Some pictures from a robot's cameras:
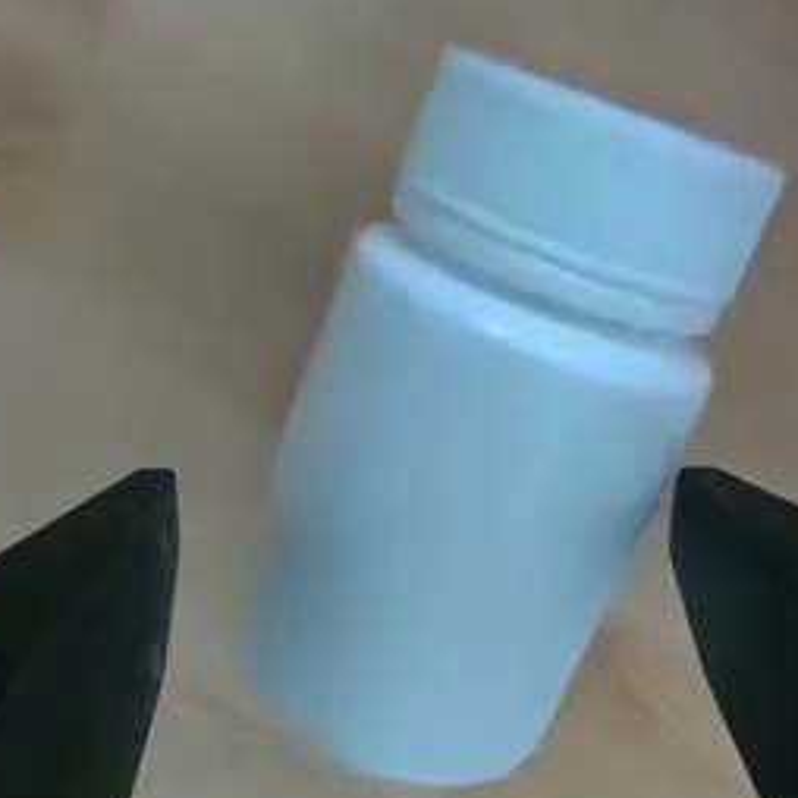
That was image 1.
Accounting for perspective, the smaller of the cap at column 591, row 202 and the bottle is the cap.
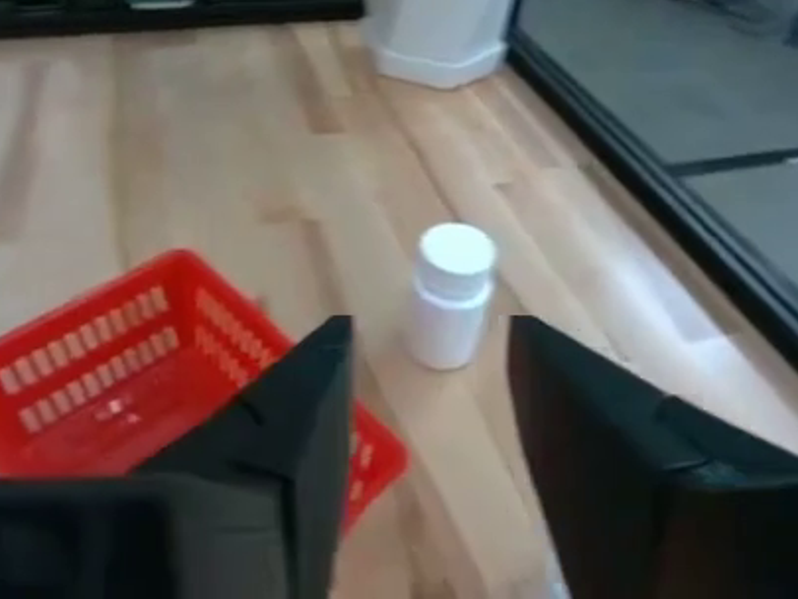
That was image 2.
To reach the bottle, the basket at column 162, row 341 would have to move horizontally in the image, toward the right.
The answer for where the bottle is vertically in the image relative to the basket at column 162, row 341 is up.
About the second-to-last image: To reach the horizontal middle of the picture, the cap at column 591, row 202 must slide left.
